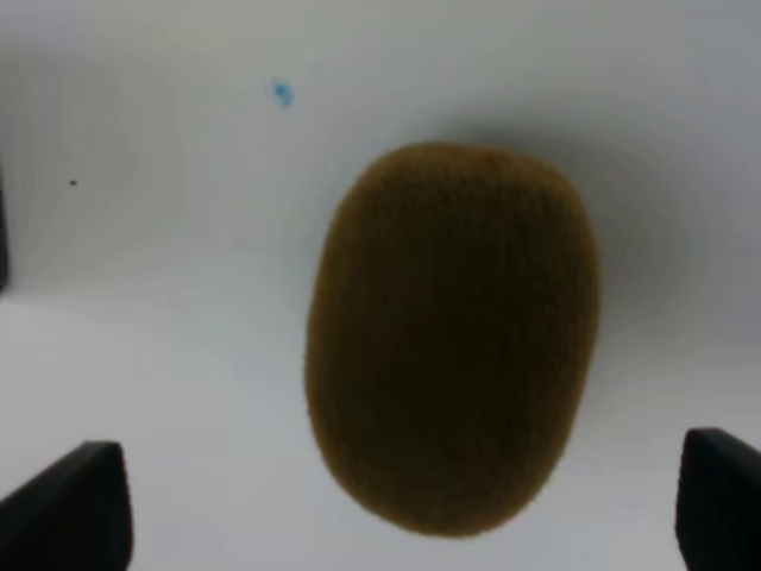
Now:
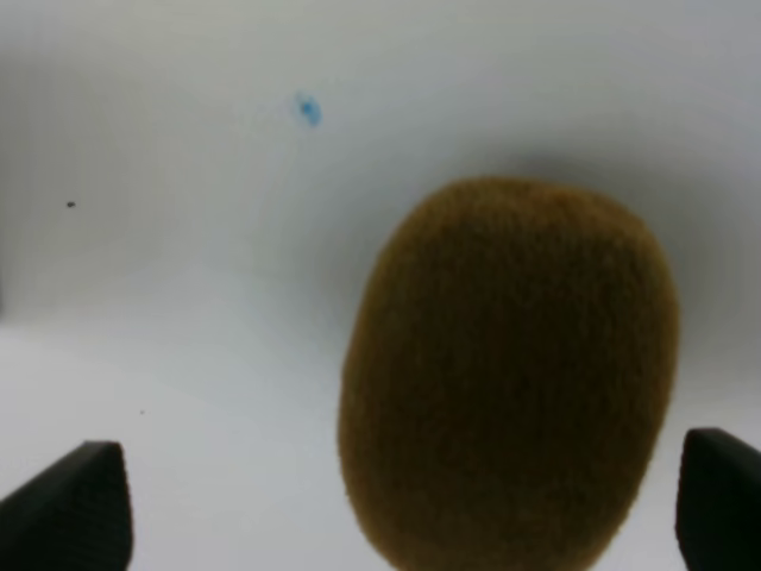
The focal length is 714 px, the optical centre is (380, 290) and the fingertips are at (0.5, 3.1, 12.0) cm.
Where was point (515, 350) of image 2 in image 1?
[446, 287]
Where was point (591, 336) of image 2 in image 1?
[509, 271]
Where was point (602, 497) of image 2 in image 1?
[530, 424]
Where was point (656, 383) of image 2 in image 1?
[575, 318]
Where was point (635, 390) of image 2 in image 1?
[550, 321]
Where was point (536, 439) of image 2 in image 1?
[467, 369]
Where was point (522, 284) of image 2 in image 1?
[452, 229]
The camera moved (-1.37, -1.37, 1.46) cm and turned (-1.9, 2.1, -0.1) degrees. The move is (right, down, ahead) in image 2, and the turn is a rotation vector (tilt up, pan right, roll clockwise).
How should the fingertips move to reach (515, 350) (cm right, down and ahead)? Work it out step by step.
Same point in image 1: (446, 287)
Lens distortion: small
Without the rotation = (446, 287) rotated by (1.9, -2.1, 0.1) degrees = (420, 263)
Disparity in x = 420 - 515 = -95 px
Pixels from centre = 420 - 380 = 40 px
Depth = (focal length × move right - pixels from centre × move ahead) / disparity = (714 × (-1.37) - 40 × 1.46) / (-95) = (-978.18 - 58.4) / (-95) = -1036.58 / (-95) = 10.9 cm
Right of the camera = (x - centre x) × depth / focal length = (515 - 380) × 10.9 / 714 = 2.1 cm
Down from the camera = (y - centre y) × depth / focal length = (350 - 290) × 10.9 / 714 = 0.9 cm
Offset = (right, down, depth) - fingertips = (2.1, 0.9, 10.9) - (0.5, 3.1, 12.0) = (1.6, -2.2, -1.1) cm
Between the fingers? no
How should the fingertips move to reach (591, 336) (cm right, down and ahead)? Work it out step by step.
Same point in image 1: (509, 271)
Lens distortion: small
Without the rotation = (509, 271) rotated by (1.9, -2.1, 0.1) degrees = (482, 248)
Disparity in x = 482 - 591 = -109 px
Pixels from centre = 482 - 380 = 102 px
Depth = (focal length × move right - pixels from centre × move ahead) / disparity = (714 × (-1.37) - 102 × 1.46) / (-109) = (-978.18 - 148.92) / (-109) = -1127.1 / (-109) = 10.3 cm
Right of the camera = (x - centre x) × depth / focal length = (591 - 380) × 10.3 / 714 = 3.0 cm
Down from the camera = (y - centre y) × depth / focal length = (336 - 290) × 10.3 / 714 = 0.7 cm
Offset = (right, down, depth) - fingertips = (3.0, 0.7, 10.3) - (0.5, 3.1, 12.0) = (2.5, -2.4, -1.7) cm
Between the fingers? no
